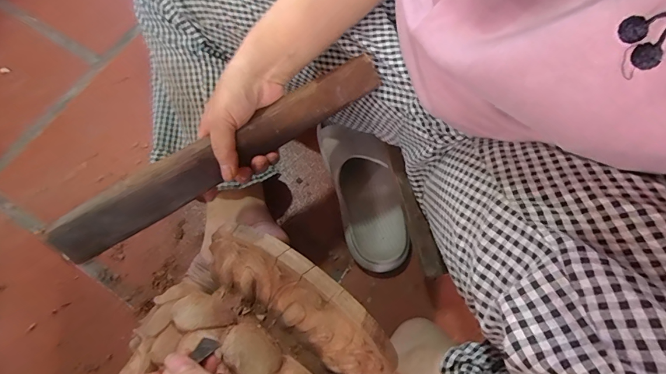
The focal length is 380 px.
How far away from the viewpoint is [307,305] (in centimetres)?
30.0

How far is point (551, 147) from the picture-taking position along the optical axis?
26.3 centimetres

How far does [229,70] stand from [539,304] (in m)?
0.302

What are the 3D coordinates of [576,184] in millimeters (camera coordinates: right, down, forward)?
(145, -2, 223)

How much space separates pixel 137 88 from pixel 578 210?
0.628 metres

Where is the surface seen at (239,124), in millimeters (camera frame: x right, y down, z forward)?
(-87, -58, 350)

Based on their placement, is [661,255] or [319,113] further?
[319,113]

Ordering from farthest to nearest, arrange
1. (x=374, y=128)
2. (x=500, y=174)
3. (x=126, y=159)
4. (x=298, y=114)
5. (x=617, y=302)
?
(x=126, y=159) > (x=374, y=128) > (x=298, y=114) > (x=500, y=174) > (x=617, y=302)

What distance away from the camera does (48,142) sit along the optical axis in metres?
0.567

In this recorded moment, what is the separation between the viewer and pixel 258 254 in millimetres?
311

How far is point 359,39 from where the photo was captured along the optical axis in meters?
0.385

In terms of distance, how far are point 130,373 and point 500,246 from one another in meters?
0.293

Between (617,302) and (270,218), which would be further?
(270,218)

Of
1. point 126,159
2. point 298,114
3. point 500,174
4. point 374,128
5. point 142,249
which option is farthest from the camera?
point 126,159

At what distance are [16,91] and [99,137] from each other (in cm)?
17.5

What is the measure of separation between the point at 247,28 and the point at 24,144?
0.410 meters

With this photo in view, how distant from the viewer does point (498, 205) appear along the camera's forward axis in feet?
0.814

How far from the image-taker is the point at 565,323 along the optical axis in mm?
167

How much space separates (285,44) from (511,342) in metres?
0.299

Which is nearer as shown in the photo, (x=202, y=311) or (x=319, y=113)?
(x=202, y=311)

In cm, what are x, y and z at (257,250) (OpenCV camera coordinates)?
(-6.2, 5.2, 31.0)

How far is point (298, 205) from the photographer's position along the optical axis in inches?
21.53

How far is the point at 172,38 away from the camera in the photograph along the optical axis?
46.9 centimetres
